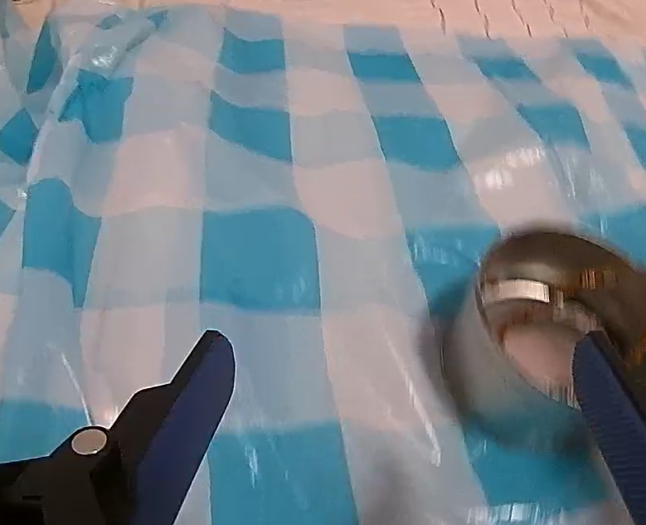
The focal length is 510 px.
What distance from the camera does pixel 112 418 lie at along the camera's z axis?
0.191m

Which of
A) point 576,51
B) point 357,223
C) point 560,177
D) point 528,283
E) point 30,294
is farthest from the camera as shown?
point 576,51

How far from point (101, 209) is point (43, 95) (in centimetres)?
13.9

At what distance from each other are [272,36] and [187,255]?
0.256 metres

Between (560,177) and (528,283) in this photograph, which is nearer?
(528,283)

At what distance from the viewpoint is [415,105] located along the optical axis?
362 millimetres

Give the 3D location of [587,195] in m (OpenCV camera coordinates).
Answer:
(0.168, -0.041, 0.295)

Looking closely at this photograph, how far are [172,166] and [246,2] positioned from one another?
31.0cm

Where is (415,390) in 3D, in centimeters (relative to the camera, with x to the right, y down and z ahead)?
(3.9, 5.6, 21.4)

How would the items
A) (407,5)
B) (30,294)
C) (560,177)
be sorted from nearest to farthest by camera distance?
(30,294) < (560,177) < (407,5)

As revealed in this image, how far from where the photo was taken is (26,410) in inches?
6.70

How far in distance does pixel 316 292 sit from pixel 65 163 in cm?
14.8

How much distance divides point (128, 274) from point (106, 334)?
3.2 centimetres

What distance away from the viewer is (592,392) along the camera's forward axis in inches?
3.85

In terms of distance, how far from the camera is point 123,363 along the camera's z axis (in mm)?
204

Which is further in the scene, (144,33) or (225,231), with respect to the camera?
(144,33)

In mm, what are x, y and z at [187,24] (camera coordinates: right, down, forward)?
(-109, -176, 351)

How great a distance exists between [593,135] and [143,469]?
376 millimetres

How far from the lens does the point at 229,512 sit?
0.176 metres

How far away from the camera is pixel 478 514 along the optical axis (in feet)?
0.593

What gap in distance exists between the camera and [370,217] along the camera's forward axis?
0.276 metres

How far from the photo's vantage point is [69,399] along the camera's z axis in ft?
0.585

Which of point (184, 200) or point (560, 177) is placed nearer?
point (184, 200)
